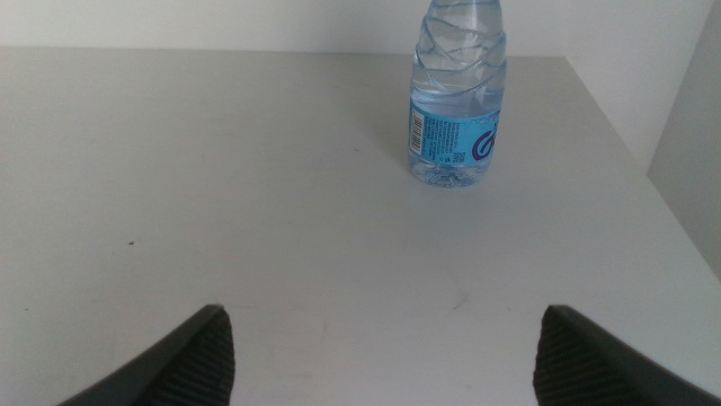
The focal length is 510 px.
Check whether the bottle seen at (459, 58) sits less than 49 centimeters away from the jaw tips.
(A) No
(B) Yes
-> B
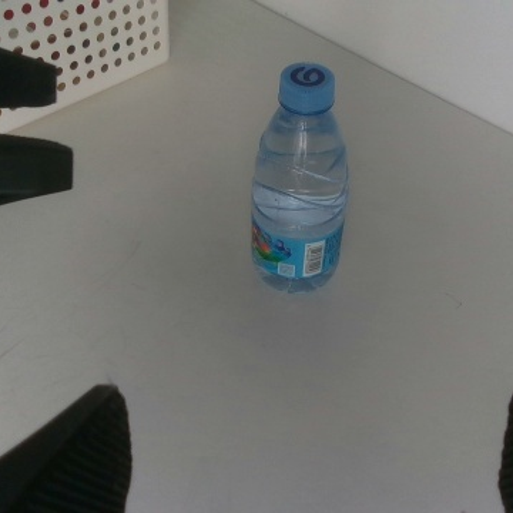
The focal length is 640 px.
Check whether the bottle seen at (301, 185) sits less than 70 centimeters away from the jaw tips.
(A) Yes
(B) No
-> A
